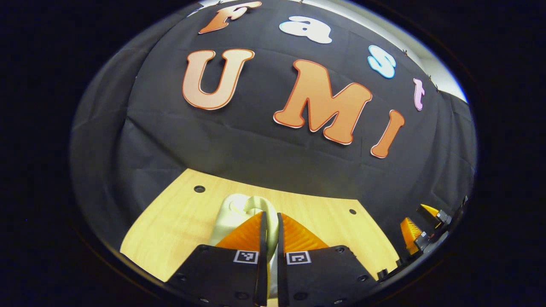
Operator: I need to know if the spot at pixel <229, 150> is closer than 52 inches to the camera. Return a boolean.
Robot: true
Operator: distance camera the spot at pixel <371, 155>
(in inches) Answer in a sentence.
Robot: The spot at pixel <371, 155> lies at roughly 21.6 inches from the camera.
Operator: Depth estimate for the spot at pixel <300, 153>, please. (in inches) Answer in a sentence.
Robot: The camera's distance to the spot at pixel <300, 153> comes out to 22.1 inches.
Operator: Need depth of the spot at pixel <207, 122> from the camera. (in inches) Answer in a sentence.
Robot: The spot at pixel <207, 122> sits 19.4 inches from the camera.
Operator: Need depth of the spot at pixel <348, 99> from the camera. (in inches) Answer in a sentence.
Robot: The estimated depth of the spot at pixel <348, 99> from the camera is 17.3 inches.
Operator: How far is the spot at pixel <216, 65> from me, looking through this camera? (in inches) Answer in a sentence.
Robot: The z-distance from the camera to the spot at pixel <216, 65> is 15.0 inches.
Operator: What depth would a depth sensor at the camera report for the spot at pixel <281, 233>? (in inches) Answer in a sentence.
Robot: The z-distance from the camera to the spot at pixel <281, 233> is 3.7 inches.
